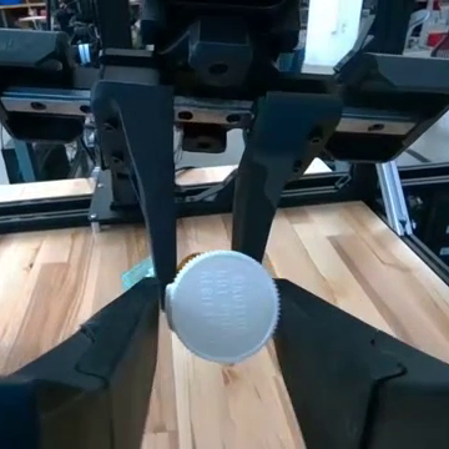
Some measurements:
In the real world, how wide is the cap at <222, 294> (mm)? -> 26 mm
